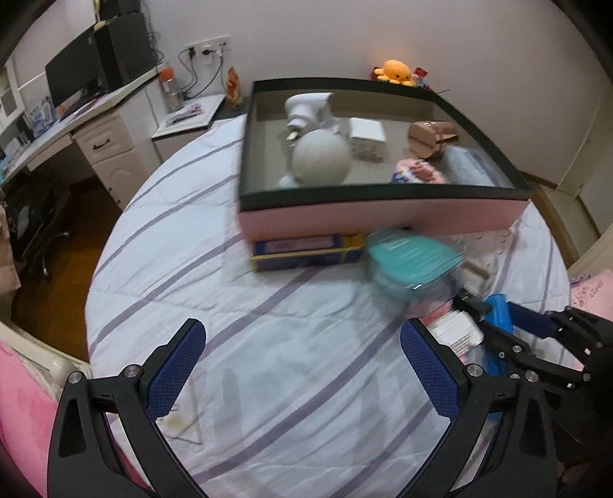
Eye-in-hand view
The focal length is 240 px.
Depth check: is point (245, 69) in front of point (401, 312) from the camera's point of view? Answer yes or no.

no

Depth difference? point (216, 75) vs. point (312, 415).

approx. 81.8 centimeters

What distance separates point (306, 252) from the camera?

approx. 15.6 centimeters

